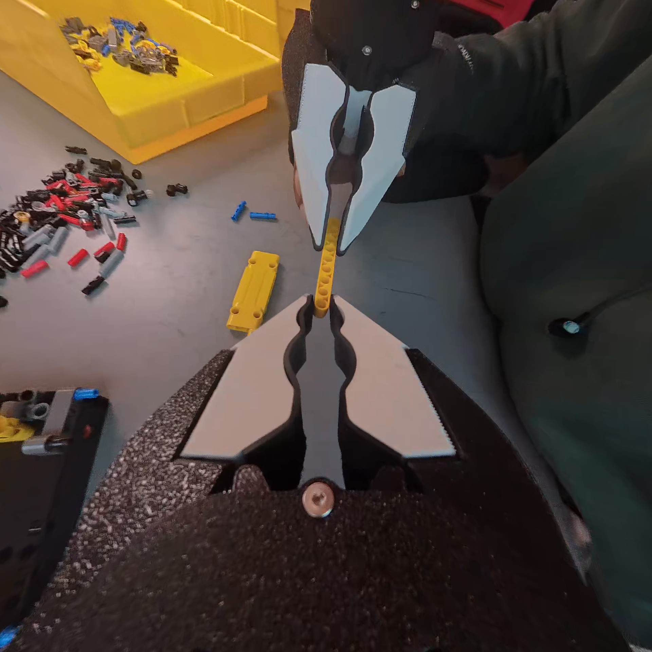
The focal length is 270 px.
Q: Which is closest to the camera between pixel (118, 596) and pixel (49, 488)?
A: pixel (118, 596)
Q: Depth reading at pixel (444, 495)? (in m)
A: 0.056
Q: How far from the camera would you say pixel (1, 179) is? (in m)
A: 0.232
Q: Pick the nearer of pixel (465, 131) and pixel (109, 337).
A: pixel (109, 337)
